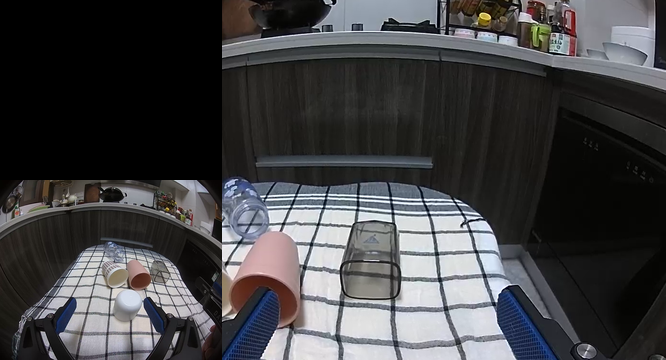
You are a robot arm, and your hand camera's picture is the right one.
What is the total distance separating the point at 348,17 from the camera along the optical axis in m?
1.199

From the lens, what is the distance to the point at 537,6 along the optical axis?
1.123m

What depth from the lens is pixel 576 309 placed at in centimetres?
76.6

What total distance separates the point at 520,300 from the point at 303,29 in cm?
113.7

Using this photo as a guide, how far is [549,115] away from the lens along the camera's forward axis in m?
0.957

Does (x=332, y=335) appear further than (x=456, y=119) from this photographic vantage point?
No

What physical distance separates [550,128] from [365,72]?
24.70 inches

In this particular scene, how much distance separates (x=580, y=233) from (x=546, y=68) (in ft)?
1.740

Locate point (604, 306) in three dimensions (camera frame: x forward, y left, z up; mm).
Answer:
(648, -441, -312)

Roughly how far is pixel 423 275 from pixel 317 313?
0.471 feet

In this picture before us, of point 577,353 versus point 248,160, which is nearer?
point 577,353

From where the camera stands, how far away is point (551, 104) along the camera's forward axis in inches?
37.03

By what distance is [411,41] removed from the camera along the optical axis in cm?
77.8

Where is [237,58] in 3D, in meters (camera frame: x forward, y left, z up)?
(0.693, 0.609, 0.405)

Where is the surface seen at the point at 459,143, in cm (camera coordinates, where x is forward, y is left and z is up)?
(95.4, -5.1, 11.8)

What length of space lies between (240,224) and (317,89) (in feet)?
1.822

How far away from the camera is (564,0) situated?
86.3 centimetres

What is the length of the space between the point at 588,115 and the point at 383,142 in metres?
0.627

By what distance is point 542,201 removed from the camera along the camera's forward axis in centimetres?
103.2

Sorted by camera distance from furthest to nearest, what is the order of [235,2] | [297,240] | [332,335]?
[235,2], [297,240], [332,335]

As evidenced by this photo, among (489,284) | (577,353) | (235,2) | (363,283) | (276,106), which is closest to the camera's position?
(577,353)

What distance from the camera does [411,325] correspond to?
0.285 m
